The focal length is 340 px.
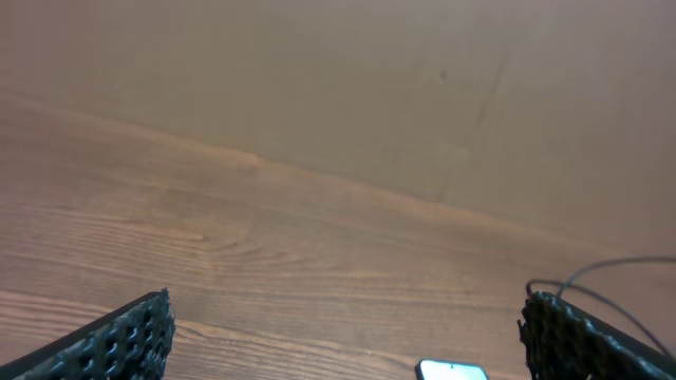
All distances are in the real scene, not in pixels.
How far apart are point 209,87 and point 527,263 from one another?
622 mm

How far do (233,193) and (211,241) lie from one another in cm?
11.3

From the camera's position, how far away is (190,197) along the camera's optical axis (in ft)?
1.541

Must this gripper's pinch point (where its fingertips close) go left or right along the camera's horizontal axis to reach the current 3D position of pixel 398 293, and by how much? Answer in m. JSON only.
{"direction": "right", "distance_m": 0.075}

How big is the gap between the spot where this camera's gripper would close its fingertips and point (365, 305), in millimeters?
318

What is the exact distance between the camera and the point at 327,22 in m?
0.544

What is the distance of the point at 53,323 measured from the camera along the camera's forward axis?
0.908ft

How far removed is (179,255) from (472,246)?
45.3cm

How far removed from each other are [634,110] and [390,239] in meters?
0.532

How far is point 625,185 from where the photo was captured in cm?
70.7

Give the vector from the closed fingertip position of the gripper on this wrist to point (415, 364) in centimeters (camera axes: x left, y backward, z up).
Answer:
(-7.9, -25.1, -14.3)

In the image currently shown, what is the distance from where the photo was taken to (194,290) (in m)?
0.343

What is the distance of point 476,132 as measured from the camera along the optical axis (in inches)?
25.23

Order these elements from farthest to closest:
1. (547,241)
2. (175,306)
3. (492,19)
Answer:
(547,241) → (492,19) → (175,306)

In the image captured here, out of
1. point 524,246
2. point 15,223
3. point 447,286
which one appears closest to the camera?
point 15,223

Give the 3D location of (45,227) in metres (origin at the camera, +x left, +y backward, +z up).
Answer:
(0.307, -0.355, -0.039)

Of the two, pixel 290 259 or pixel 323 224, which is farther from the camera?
pixel 323 224

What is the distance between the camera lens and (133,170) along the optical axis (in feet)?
1.586

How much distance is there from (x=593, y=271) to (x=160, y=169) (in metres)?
0.773

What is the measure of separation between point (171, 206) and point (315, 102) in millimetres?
293

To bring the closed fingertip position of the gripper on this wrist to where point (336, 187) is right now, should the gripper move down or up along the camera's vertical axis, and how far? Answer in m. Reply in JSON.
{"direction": "up", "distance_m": 0.040}

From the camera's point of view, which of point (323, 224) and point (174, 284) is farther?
point (323, 224)

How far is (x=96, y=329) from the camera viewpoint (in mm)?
69

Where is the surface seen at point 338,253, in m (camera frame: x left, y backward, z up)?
(0.001, -0.460, -0.085)

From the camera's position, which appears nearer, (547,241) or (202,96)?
(202,96)

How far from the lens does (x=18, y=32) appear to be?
53.0 cm

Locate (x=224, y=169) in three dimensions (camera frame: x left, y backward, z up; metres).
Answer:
(0.186, -0.558, 0.035)
